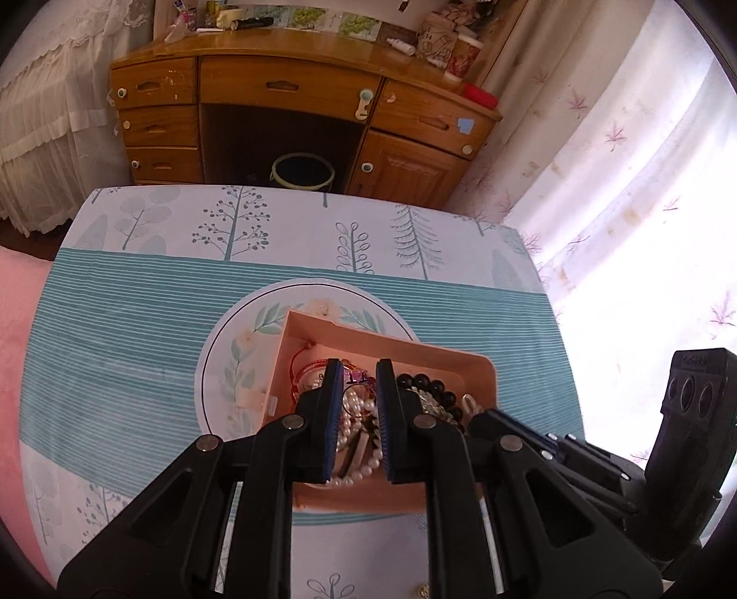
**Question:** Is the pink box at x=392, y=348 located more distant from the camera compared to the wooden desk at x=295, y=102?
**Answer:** nope

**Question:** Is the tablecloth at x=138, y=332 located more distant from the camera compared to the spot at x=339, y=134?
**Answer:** nope

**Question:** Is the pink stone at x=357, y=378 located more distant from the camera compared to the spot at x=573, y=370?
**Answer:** nope

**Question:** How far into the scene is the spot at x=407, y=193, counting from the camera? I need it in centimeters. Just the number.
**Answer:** 89.5

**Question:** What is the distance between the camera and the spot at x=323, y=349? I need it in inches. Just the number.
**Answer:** 9.3

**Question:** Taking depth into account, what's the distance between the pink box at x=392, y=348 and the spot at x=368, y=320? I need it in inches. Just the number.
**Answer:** 2.0

